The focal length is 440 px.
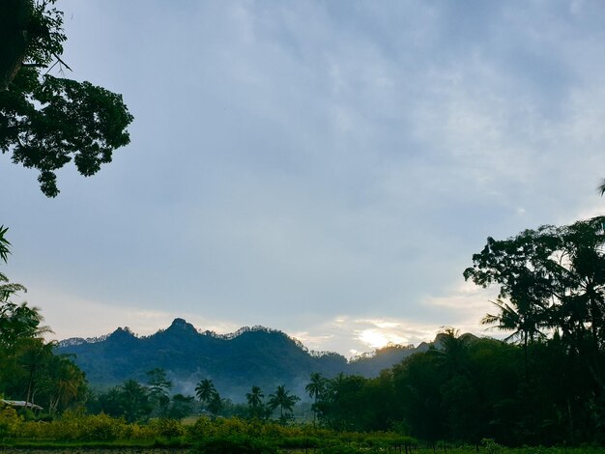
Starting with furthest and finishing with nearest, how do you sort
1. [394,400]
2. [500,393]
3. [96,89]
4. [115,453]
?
[394,400] > [500,393] > [115,453] > [96,89]

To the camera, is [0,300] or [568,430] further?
[568,430]

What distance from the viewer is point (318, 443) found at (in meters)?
26.9

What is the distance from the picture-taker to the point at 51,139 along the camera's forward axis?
11984 millimetres

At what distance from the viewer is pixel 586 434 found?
92.8ft

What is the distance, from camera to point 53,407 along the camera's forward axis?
64312mm

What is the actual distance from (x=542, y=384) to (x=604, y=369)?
12.9 ft

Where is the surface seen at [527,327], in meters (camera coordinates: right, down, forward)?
(16.71, 7.51, 32.91)

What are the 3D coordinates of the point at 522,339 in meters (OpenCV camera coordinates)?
(17.75, 9.09, 35.72)

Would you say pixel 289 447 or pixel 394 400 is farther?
pixel 394 400

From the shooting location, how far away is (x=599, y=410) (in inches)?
1065

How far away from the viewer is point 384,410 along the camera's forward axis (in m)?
57.2

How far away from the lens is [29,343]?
141 feet

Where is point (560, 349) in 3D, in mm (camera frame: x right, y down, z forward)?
(17755, 8428, 30500)

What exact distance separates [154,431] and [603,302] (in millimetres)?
30038

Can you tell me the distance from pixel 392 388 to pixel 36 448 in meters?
42.5

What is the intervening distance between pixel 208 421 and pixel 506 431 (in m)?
23.0

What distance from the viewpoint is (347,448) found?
9648 millimetres

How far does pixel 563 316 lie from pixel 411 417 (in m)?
22.1

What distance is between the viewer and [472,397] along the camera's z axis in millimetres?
37906

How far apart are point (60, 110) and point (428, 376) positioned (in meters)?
43.4

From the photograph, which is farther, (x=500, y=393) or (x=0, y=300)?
(x=500, y=393)

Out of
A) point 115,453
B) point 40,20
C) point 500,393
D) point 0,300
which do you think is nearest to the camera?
point 40,20
